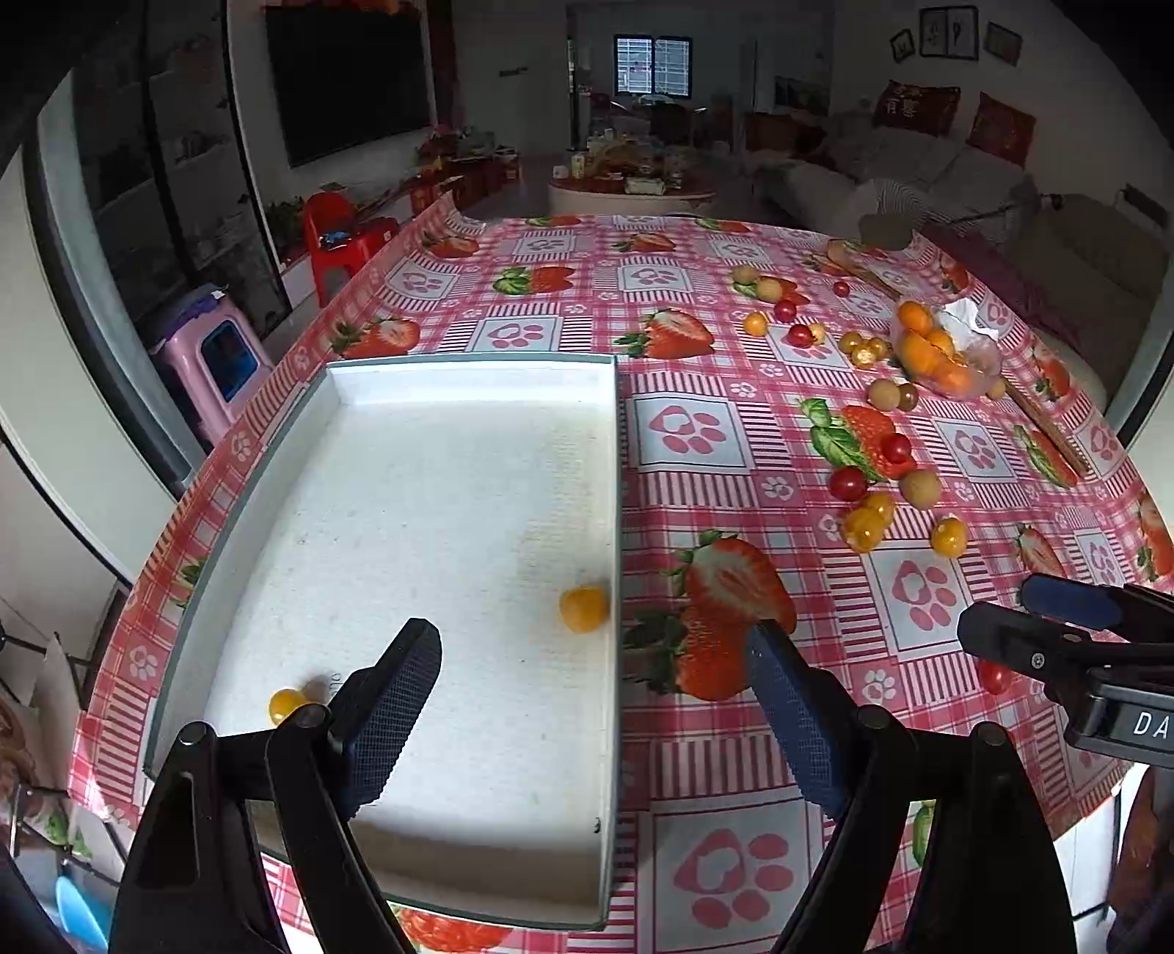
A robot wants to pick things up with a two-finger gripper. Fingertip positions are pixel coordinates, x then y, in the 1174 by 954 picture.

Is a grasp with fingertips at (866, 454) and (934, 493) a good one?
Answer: No

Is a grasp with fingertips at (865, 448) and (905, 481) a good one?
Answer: No

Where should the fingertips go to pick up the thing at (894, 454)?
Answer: [[860, 433], [925, 473]]

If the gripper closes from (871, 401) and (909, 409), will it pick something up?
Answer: No

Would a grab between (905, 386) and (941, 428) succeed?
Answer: No

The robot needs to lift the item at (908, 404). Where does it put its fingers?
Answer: [[863, 383], [896, 427]]

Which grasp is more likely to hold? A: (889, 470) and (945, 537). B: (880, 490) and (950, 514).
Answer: B

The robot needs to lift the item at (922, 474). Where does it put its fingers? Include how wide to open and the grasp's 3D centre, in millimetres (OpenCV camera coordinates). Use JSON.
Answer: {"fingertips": [[875, 485], [953, 516]], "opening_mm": 64, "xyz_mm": [205, -1, 232]}

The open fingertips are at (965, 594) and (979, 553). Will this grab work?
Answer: No

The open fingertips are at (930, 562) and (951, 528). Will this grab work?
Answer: Yes

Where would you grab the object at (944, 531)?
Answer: [[903, 514], [981, 577]]

